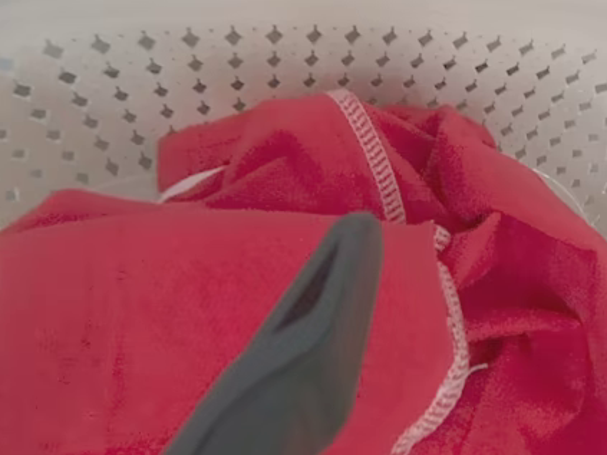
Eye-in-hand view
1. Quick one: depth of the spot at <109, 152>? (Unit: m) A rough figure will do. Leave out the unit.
0.26
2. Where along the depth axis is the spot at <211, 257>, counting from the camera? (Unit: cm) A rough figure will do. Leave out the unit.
19
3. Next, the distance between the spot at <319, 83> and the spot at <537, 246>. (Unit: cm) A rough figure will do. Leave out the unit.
9
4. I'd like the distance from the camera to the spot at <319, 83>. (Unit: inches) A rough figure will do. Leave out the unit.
9
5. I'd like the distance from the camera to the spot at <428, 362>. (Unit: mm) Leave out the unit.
179
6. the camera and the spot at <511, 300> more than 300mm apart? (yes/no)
No.
